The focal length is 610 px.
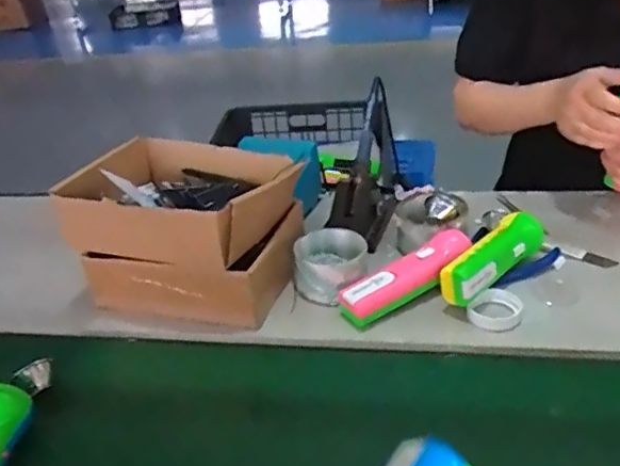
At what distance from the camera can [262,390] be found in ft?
2.262

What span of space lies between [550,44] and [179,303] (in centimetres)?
63.9

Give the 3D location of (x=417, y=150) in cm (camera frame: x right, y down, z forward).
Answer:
(27.2, -20.8, 155.9)

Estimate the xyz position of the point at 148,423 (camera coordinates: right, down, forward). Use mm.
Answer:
(-174, 206, 656)

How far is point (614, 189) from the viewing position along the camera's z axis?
2.741 ft

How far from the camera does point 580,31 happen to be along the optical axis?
89.6 cm

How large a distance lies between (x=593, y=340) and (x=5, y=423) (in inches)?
21.77

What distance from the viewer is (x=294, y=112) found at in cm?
160.6

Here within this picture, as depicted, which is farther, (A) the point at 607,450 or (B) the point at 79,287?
(B) the point at 79,287

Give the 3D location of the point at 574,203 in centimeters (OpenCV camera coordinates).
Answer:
(36.2, -4.1, 84.3)

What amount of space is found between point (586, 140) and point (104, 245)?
58.1 cm

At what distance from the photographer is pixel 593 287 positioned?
67.5cm

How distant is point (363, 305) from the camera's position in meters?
0.633

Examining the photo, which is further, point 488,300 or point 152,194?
point 152,194

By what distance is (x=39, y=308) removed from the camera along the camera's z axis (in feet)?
2.347

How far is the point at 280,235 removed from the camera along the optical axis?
2.252ft

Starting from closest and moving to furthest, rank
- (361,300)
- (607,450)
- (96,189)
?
1. (607,450)
2. (361,300)
3. (96,189)

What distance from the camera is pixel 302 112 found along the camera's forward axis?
161.1 cm

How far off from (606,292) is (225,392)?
430mm

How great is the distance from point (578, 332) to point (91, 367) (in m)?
0.501

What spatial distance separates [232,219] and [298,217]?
6.61 inches

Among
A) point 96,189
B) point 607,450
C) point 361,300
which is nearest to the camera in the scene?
point 607,450

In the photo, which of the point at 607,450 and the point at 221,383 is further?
the point at 221,383
